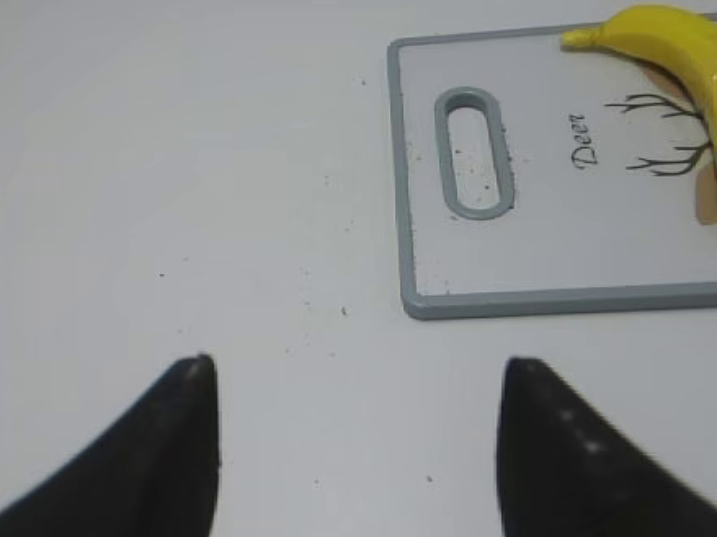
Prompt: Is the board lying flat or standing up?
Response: Lying flat

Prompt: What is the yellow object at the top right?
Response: It is a banana.

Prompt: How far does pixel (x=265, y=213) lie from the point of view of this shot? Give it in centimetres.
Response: 46.1

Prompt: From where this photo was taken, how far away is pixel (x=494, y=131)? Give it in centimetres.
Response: 47.6

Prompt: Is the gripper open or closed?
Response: The gripper is open.

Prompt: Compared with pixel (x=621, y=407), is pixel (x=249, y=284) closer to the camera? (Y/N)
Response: N

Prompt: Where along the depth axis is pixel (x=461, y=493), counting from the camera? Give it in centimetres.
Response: 35.5

